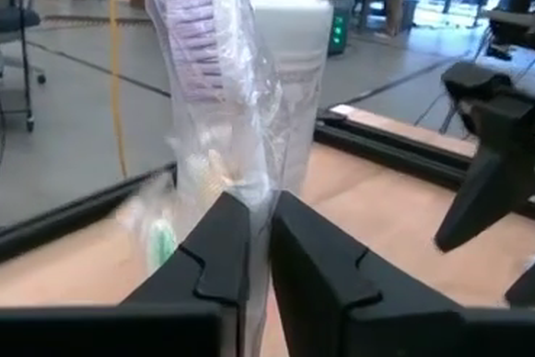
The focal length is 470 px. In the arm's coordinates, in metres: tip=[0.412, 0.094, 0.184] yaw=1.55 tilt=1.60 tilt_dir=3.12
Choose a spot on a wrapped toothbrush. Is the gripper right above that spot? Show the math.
Wrapped toothbrush: pixel (208, 5)
Where the gripper would land: (256, 206)
Offset right in the picture: about -0.015 m
Offset up in the picture: about 0.019 m
Picture right, in the arm's axes = (cos(yaw), sin(yaw)) = (cos(1.55), sin(1.55)) = (0.021, 1.000)
Picture up, in the arm's axes = (-sin(yaw), cos(yaw)) = (-1.000, 0.021)
Move = offset right * picture right + offset up * picture up = -0.015 * (0.021, 1.000) + 0.019 * (-1.000, 0.021) = (-0.019, -0.015) m
Goal = tip + move = (0.412, 0.094) + (-0.019, -0.015) = (0.393, 0.079) m
Length of the move = sqrt((-0.019)^2 + (-0.015)^2) = 0.024 m
Lined up (within 0.02 m)? 0.024 >= 0.02, so no
